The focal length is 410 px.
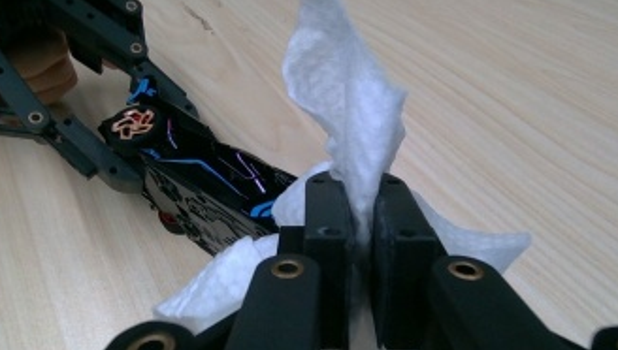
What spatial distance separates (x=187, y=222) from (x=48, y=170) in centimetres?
10.9

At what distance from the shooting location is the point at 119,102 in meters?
0.27

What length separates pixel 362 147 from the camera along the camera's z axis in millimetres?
97

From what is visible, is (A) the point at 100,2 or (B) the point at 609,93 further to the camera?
(B) the point at 609,93

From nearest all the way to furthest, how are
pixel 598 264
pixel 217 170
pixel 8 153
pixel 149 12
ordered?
pixel 217 170
pixel 598 264
pixel 8 153
pixel 149 12

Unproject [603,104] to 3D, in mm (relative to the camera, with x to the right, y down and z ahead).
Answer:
(181, -43, 248)

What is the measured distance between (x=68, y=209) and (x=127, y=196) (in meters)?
0.03

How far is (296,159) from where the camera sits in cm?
23.0

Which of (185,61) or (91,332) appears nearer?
(91,332)

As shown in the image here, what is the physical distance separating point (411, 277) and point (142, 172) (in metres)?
0.14

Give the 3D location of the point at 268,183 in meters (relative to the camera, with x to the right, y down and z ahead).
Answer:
(-0.015, 0.003, 0.151)

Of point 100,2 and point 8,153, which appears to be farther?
point 8,153

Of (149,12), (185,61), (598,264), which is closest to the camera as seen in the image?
(598,264)

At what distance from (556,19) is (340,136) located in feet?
0.98

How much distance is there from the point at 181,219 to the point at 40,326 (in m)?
0.07

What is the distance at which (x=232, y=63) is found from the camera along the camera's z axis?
29.2 cm

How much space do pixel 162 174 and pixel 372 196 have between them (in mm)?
100

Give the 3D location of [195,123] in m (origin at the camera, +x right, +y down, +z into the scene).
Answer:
(-0.050, -0.023, 0.180)

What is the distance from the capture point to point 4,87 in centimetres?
16.2

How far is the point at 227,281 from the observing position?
9.8 centimetres

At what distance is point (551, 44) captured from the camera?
0.29 meters

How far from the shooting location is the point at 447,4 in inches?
13.12

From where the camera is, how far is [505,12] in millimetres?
322
